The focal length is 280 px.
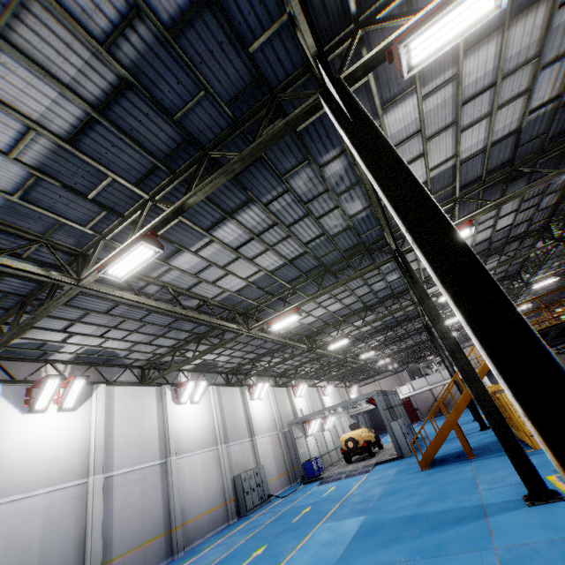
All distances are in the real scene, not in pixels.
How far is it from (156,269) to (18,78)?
5.79 metres

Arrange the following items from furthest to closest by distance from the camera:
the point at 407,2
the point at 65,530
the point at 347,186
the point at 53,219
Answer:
the point at 65,530, the point at 347,186, the point at 53,219, the point at 407,2

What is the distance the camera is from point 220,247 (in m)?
9.54

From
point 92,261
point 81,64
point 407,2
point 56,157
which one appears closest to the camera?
point 81,64

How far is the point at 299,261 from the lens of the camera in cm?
1172

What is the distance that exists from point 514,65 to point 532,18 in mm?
955

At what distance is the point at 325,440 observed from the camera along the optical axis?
90.1ft

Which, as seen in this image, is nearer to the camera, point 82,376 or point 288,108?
point 288,108

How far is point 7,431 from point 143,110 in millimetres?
12760

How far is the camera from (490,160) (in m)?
9.61

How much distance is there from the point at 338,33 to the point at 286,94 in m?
1.38

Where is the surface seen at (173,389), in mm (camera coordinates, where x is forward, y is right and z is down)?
(17734, -6844, 6734)

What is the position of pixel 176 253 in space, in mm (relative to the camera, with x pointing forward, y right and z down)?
(9078, -3418, -922)

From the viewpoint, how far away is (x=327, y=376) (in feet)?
129

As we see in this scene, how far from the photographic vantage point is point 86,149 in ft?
18.9

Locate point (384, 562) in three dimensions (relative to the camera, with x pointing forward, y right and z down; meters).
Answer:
(6.82, 2.46, 6.76)

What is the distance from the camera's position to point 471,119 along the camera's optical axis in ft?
25.9

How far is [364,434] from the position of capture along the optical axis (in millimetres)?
23703

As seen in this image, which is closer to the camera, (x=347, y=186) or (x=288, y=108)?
(x=288, y=108)

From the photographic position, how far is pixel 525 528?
6316mm

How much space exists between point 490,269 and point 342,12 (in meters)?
16.0

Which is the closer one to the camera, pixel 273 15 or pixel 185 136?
pixel 273 15

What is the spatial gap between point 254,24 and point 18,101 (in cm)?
425
